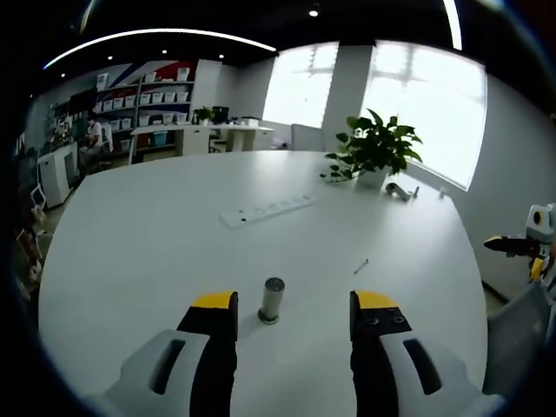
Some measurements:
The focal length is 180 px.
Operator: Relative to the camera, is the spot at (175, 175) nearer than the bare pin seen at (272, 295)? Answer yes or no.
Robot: no
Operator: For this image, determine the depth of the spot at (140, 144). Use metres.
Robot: I'd estimate 2.978 m.
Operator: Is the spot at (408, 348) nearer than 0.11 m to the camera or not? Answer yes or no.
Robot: yes
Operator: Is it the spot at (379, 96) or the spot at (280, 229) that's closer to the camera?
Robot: It's the spot at (280, 229).
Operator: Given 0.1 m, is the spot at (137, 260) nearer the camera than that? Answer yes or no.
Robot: no
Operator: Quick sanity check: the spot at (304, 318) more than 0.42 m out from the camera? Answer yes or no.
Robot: no
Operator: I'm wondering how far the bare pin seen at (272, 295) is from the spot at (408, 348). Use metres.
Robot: The distance is about 0.138 m.
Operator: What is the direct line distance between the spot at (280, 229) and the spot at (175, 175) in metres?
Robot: Roughly 0.424 m.
